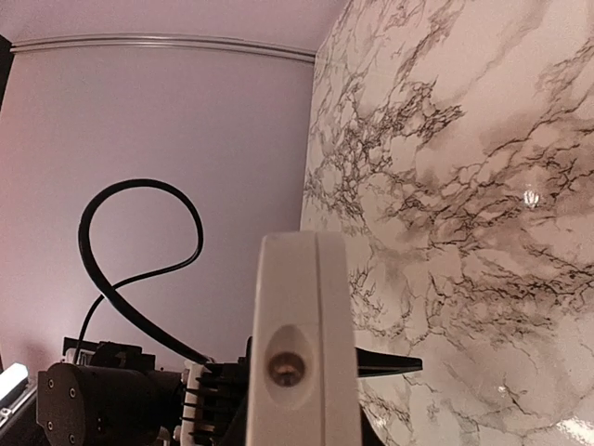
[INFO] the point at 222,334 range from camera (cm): 78.6
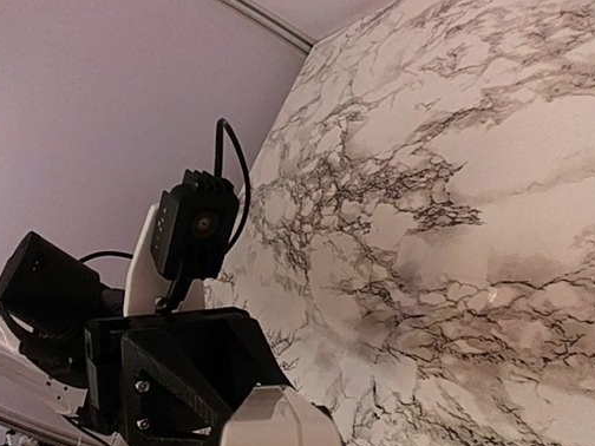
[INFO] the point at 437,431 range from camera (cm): 21.2
